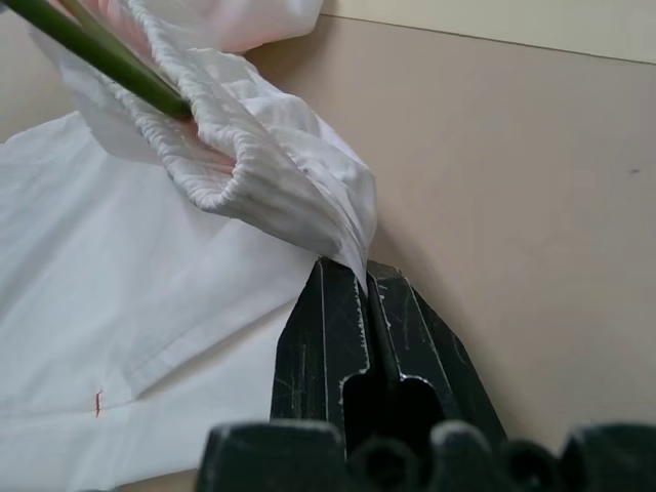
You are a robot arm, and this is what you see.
Depth reading at the point at (313,129)? (in m) 0.132
Which is closer to the camera if you compare the point at (15,310) and the point at (322,310)? point at (322,310)
Would you say the point at (354,240) lies more than 0.2 m from where the camera is? Answer yes or no. No
camera to the point at (198,386) distance pls
(in m) 0.141
